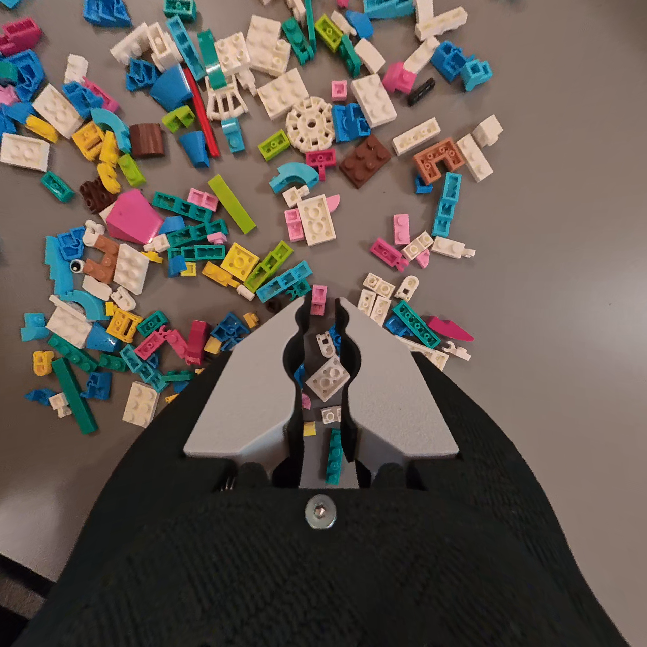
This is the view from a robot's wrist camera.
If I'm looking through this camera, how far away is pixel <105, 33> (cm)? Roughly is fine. 15
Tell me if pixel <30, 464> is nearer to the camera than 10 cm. no
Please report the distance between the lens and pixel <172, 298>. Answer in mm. 160
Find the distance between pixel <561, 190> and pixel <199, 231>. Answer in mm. 200
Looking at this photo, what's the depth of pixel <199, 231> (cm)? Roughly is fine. 15
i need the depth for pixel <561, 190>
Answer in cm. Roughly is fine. 15
